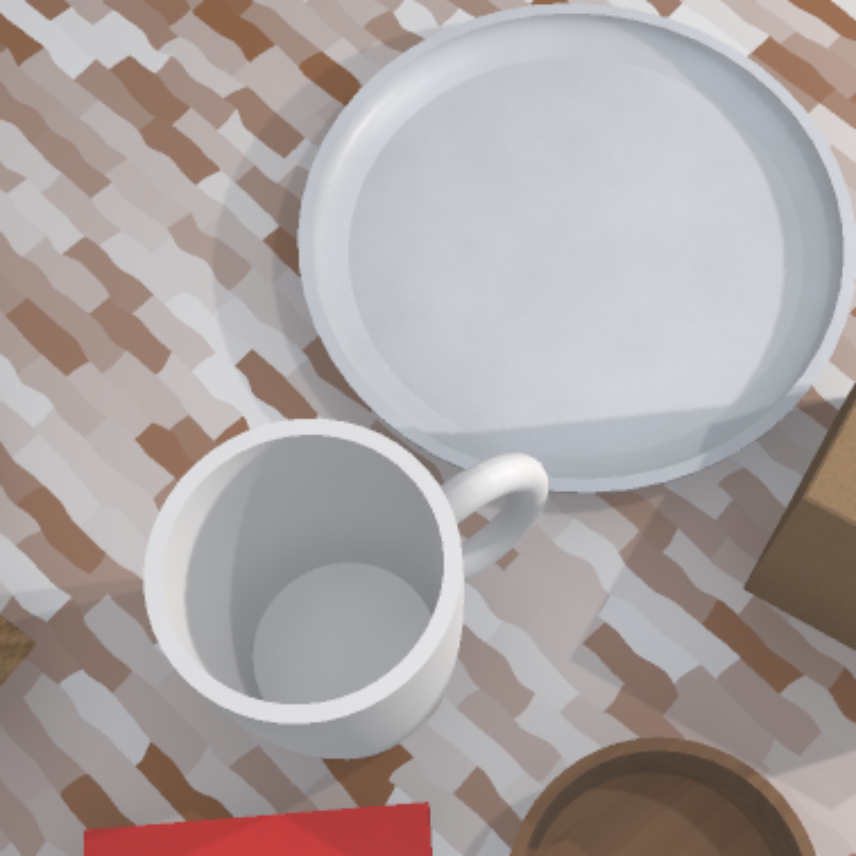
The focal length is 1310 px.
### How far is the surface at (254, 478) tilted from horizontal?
89 deg.

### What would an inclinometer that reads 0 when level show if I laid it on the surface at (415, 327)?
0 deg.

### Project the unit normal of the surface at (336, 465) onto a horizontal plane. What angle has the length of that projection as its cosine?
1 deg.

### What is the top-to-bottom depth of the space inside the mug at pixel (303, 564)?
3 inches.

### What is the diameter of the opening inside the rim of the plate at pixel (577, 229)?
7 inches.

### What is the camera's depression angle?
67 deg.

